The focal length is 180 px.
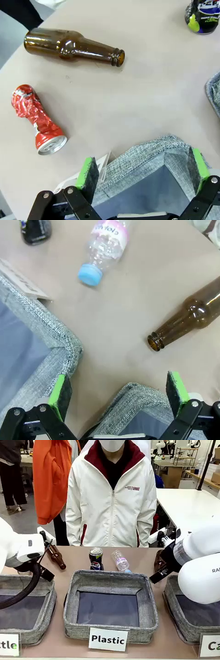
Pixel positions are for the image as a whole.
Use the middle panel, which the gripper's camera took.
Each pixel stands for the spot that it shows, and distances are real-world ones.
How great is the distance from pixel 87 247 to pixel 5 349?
0.203 metres

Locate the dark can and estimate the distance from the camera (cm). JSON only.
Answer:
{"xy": [35, 226], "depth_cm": 21.9}

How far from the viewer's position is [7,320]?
0.756 ft

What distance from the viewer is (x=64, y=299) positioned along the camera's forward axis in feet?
0.835

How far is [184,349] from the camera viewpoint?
0.877ft

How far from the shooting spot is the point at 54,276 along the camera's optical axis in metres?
0.257

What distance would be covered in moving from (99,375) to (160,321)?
12.2cm

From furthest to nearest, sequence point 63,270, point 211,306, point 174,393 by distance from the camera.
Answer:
point 63,270 → point 211,306 → point 174,393

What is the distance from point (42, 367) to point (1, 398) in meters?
0.087

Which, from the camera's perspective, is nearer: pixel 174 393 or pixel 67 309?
pixel 174 393

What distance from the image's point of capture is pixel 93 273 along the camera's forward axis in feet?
0.746

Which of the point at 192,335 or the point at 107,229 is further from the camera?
the point at 192,335

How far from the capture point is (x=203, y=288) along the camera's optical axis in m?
0.244

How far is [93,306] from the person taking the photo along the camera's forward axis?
0.258 meters

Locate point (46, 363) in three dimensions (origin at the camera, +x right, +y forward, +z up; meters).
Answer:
(-0.084, 0.224, -0.044)

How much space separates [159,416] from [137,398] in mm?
94

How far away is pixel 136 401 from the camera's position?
6.70 inches

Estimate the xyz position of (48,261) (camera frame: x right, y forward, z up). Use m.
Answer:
(-0.099, 0.259, 0.110)
